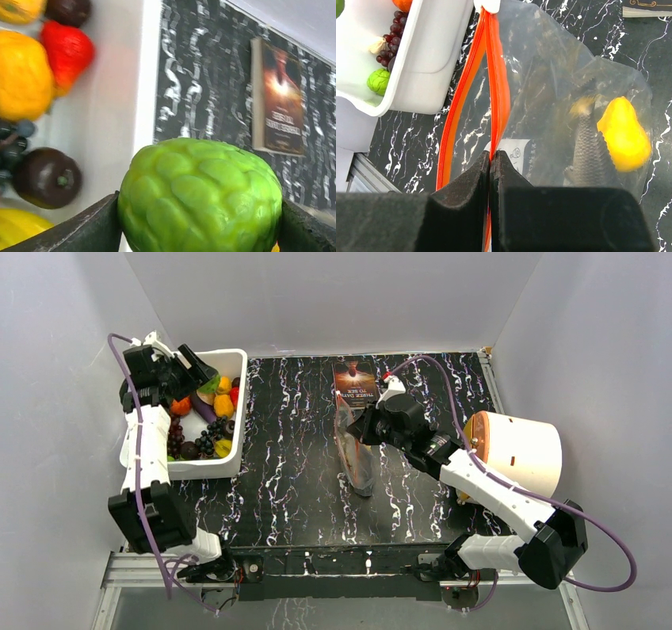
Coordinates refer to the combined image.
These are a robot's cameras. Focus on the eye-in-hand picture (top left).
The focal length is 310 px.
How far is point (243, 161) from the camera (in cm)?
12.4
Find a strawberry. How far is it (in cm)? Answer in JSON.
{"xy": [69, 50], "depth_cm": 32.0}
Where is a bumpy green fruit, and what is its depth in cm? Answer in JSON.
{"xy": [199, 214], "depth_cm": 10.7}
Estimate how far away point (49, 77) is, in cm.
31.2
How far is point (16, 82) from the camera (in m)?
0.286
